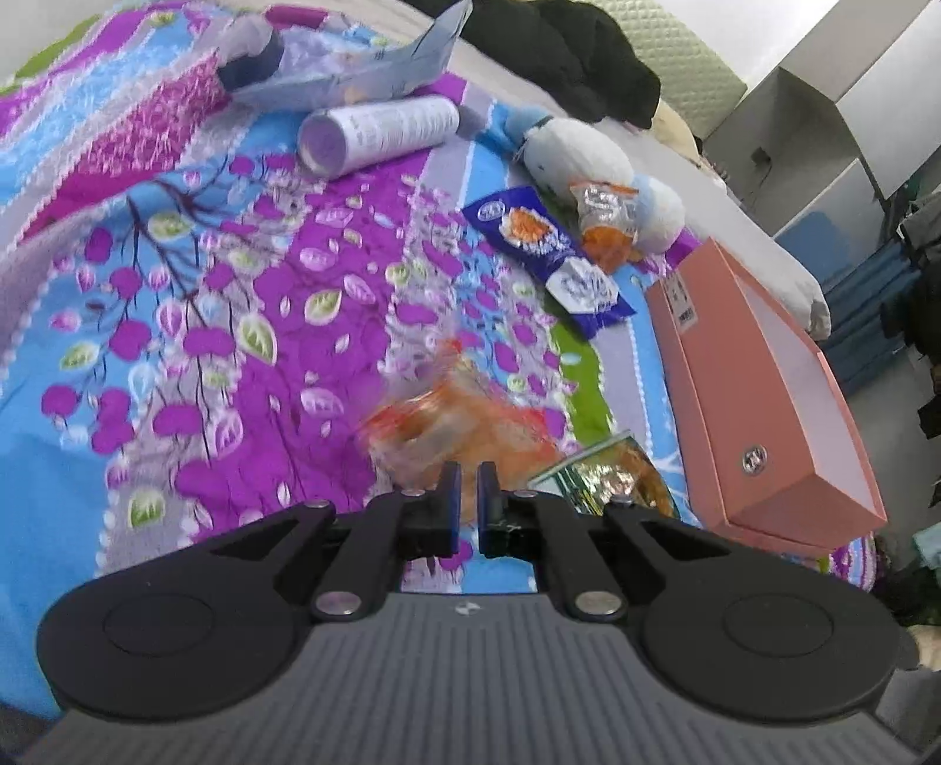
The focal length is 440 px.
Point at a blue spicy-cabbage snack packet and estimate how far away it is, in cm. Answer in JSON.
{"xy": [514, 221], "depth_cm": 41.1}
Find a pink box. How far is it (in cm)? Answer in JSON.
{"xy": [779, 474], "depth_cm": 26.8}
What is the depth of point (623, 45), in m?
0.75
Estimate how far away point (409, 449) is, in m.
0.16
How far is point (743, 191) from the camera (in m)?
1.91
